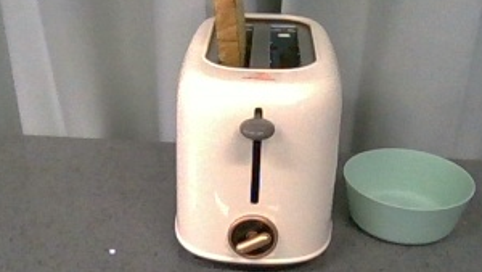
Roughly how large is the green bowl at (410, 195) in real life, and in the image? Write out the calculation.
Physical size ≈ 11.7 cm
Edge pixels: (347, 196), (473, 196)
Size in pixels = 473 - 347 = 126 px
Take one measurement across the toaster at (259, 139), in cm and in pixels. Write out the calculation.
Physical size ≈ 12.2 cm
Edge pixels: (176, 138), (337, 140)
Size in pixels = √((337 - 176)² + (140 - 138)²) = 161 px
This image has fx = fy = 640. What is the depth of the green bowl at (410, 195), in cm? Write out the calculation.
Depth = focal length × physical size / size in pixels = 640 × 11.7 / 126 = 59.4 cm
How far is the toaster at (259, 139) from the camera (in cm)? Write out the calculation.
Depth = focal length × physical size / size in pixels = 640 × 12.2 / 161 = 48.5 cm
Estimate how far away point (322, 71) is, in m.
0.482
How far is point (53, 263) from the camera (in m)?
0.555
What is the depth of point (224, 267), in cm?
55.3
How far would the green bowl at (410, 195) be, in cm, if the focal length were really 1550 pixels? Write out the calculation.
Depth = focal length × physical size / size in pixels = 1550 × 11.7 / 126 = 143.9 cm
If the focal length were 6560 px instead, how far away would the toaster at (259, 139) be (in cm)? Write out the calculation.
Depth = focal length × physical size / size in pixels = 6560 × 12.2 / 161 = 497.1 cm
